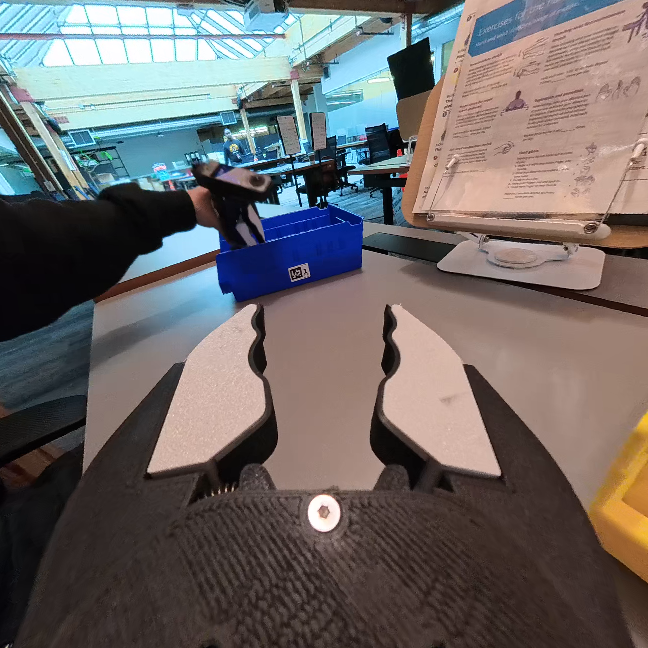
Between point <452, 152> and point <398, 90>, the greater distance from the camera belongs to point <398, 90>.
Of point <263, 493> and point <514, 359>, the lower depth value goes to point <263, 493>.
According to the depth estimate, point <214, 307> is 53cm from the camera.
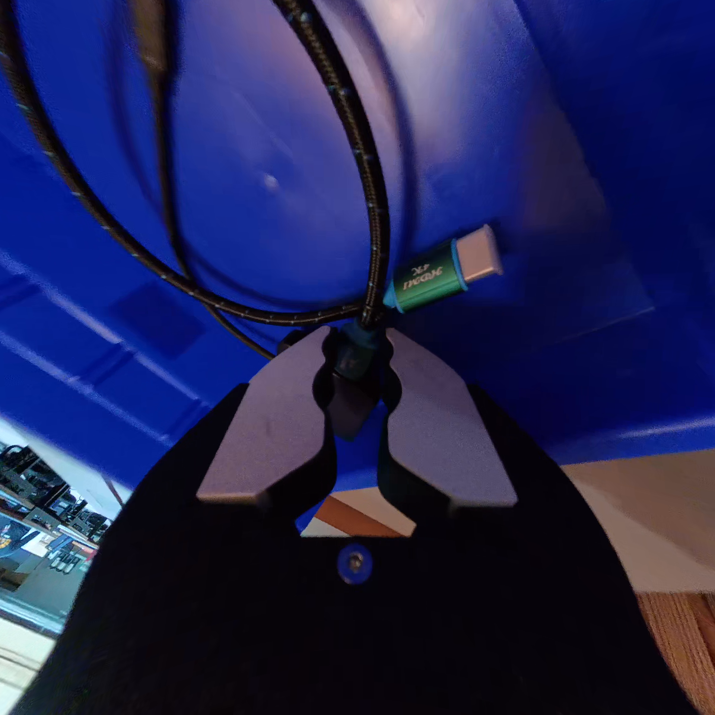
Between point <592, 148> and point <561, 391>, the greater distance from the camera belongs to point <561, 391>.
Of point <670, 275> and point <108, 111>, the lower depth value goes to point <670, 275>.
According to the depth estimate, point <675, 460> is 16cm from the camera.
